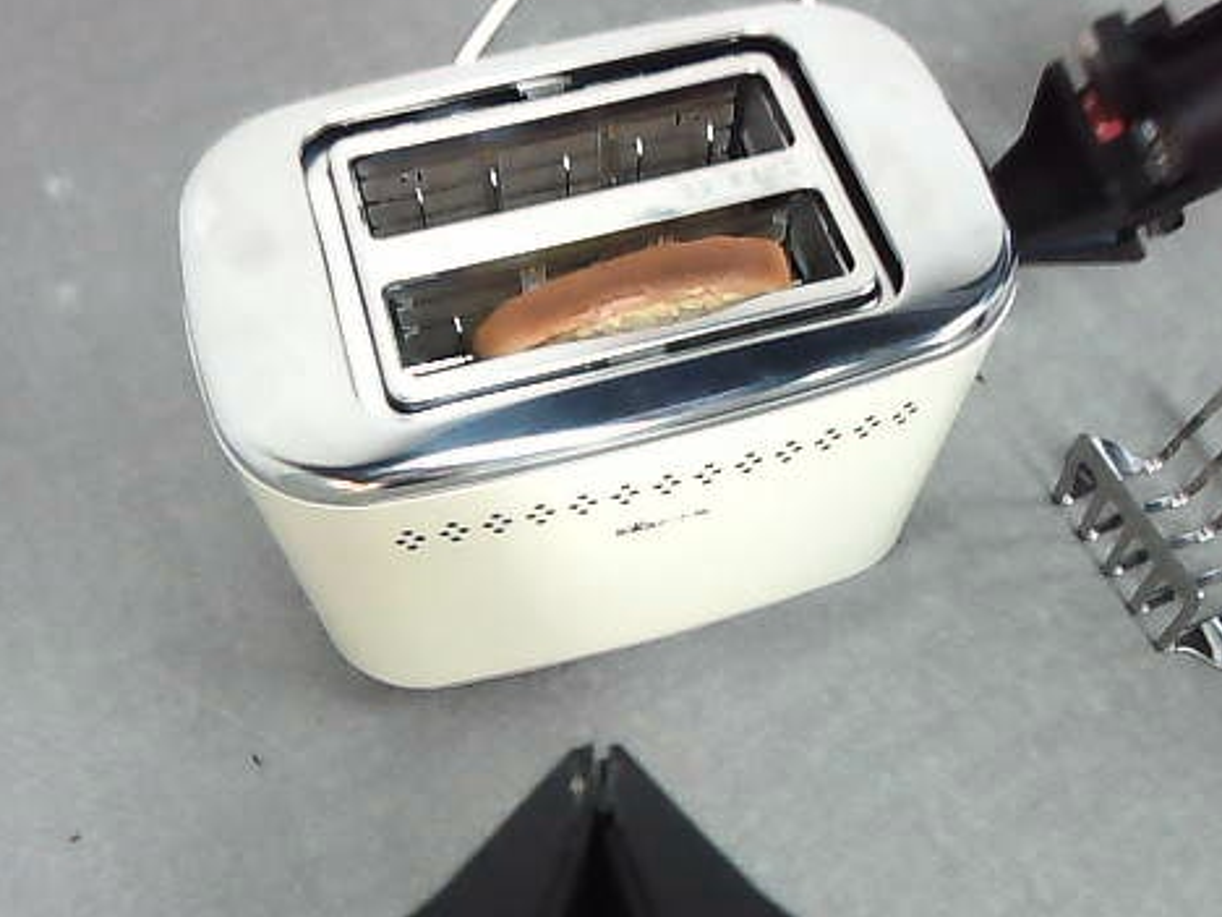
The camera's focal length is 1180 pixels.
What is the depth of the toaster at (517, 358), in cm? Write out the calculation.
Actual span ~ 23.8 cm
Edge pixels: (218, 434), (1008, 236)
Apparent span = sqrt((1008 - 218)**2 + (434 - 236)**2) = 814 px
Distance from the camera = focal length * actual span / apparent span = 1180 * 23.8 / 814 = 34.5 cm
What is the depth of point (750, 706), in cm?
48.0
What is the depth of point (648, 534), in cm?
38.5
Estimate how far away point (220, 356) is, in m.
0.335
